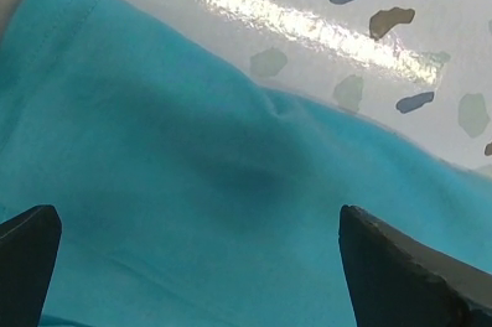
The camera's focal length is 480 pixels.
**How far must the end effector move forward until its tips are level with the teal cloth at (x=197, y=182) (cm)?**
2.9

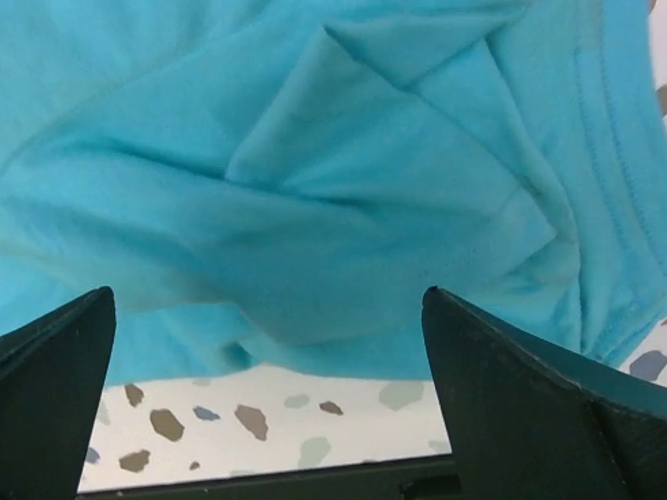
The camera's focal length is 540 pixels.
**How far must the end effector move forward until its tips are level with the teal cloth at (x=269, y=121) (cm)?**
6.4

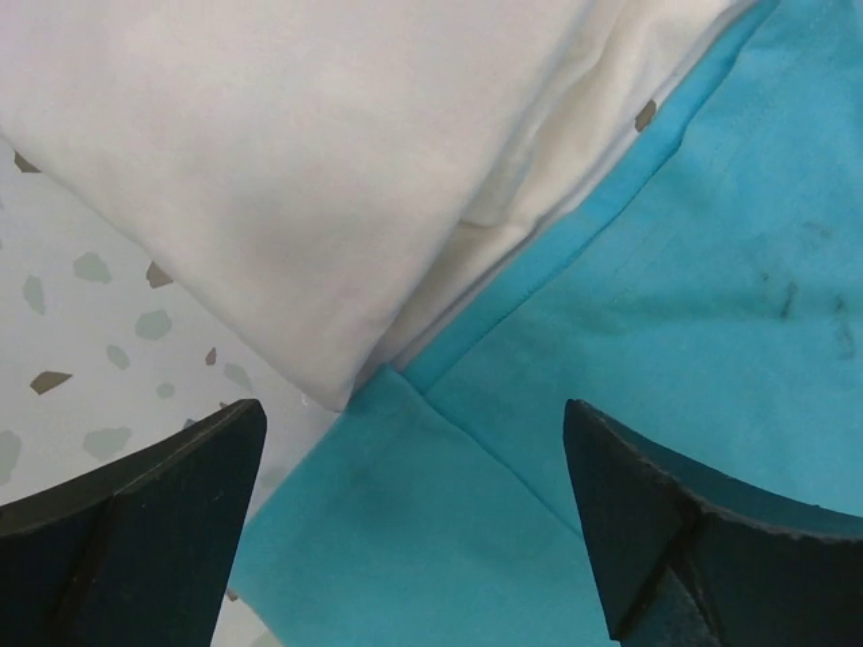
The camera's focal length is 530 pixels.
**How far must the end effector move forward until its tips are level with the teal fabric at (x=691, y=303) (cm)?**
4.2

